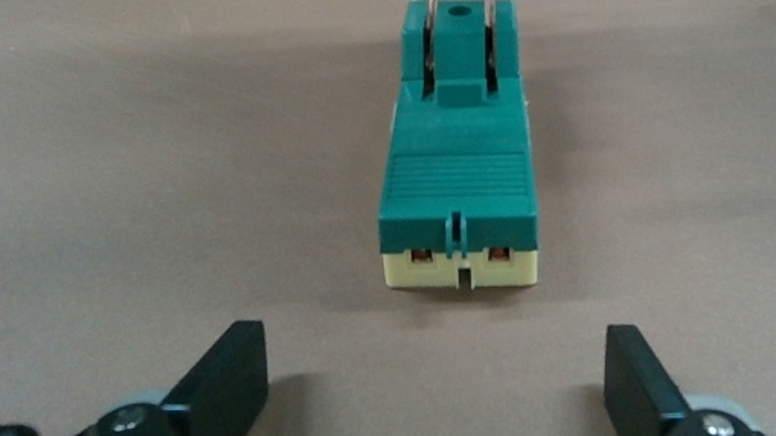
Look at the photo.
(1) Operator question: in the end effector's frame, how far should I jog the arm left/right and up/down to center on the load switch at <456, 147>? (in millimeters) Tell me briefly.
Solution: It's 5 millimeters right and 57 millimeters up.
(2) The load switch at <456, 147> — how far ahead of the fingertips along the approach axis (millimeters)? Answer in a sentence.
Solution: The load switch at <456, 147> lies ahead of the gripper tips, along the gripper axis, by 22 millimeters.
